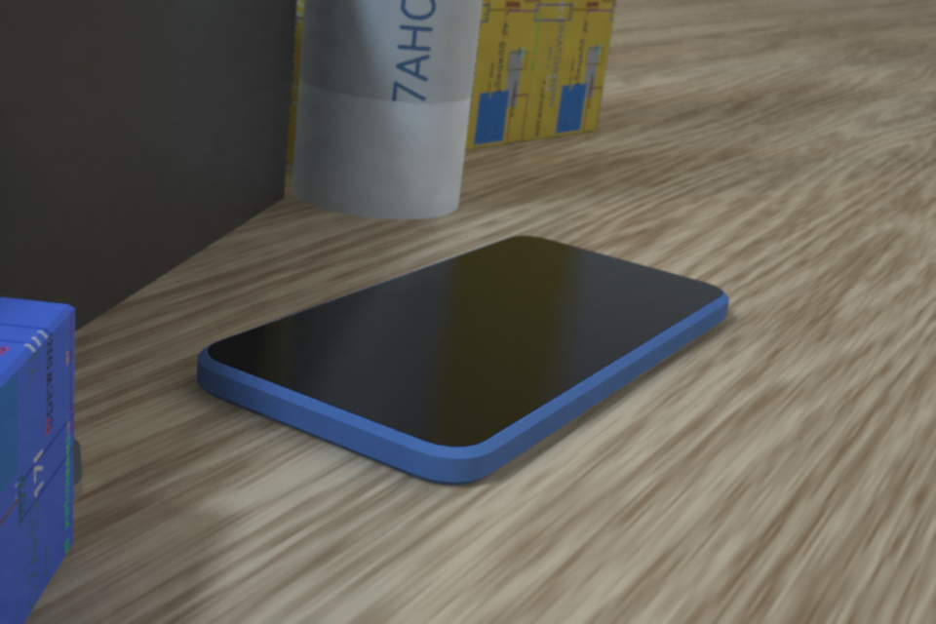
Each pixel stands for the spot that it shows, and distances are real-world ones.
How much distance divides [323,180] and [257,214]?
0.027 metres

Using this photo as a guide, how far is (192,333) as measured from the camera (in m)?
0.295

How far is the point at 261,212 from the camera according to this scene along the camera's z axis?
1.321ft

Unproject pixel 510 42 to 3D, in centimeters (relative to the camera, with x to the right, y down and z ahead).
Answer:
(1.9, -11.8, 53.3)

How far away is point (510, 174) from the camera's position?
0.499 meters

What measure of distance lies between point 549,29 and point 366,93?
0.180 metres

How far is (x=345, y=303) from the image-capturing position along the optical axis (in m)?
0.303

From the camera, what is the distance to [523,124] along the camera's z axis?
0.559 metres

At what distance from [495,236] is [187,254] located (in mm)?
108

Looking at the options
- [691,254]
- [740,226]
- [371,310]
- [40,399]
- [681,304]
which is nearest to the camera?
[40,399]

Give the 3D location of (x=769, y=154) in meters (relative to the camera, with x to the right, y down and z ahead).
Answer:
(0.150, -0.078, 0.607)

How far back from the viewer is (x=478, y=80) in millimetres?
523

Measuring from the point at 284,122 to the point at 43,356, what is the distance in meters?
0.245

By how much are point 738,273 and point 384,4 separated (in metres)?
0.144

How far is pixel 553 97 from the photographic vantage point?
1.876 feet

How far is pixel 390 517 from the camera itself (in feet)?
0.729

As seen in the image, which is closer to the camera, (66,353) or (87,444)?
(66,353)

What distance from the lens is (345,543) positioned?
212 millimetres

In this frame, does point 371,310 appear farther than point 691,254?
No

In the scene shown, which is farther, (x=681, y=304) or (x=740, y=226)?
(x=740, y=226)

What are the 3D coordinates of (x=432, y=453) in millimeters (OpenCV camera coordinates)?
(-7, 27, 233)

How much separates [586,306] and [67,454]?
0.536ft

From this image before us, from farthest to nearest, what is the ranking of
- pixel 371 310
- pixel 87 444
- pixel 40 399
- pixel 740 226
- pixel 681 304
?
pixel 740 226 → pixel 681 304 → pixel 371 310 → pixel 87 444 → pixel 40 399
